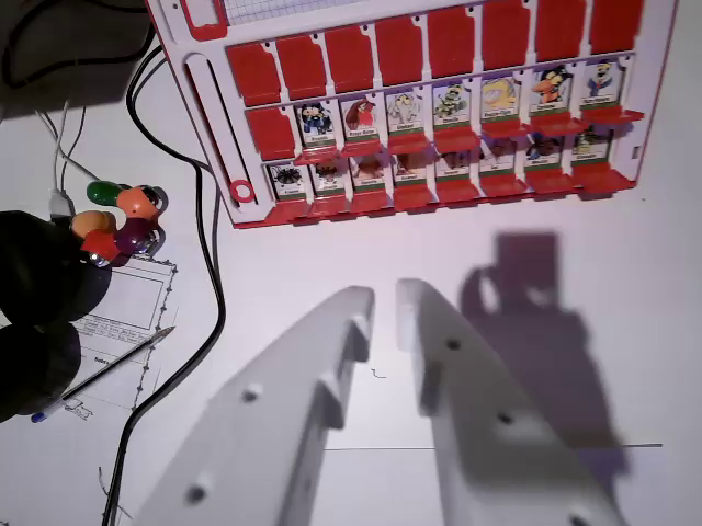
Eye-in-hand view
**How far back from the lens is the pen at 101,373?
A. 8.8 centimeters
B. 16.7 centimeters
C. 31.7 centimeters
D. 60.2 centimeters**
C

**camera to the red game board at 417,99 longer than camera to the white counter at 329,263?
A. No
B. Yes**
A

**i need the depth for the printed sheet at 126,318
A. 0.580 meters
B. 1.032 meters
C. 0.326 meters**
C

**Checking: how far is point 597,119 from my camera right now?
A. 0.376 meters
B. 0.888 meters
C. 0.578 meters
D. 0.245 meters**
D

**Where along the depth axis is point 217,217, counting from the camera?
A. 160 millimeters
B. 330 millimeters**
B

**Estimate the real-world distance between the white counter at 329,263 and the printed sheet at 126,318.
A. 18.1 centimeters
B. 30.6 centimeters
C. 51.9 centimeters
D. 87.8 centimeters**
A

